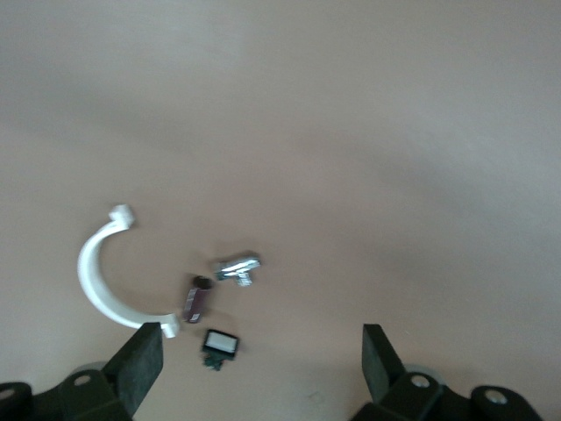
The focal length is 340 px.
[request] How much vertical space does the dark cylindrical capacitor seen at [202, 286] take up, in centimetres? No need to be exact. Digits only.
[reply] 3
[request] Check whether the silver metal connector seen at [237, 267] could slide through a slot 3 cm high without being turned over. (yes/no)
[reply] yes
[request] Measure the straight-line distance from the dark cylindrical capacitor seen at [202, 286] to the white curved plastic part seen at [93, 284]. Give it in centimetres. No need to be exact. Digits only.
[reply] 15
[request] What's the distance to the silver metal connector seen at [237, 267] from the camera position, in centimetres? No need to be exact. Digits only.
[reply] 45
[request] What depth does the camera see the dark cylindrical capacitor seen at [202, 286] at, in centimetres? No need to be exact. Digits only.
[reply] 46
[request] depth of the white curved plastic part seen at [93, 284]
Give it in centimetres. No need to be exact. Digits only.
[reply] 46
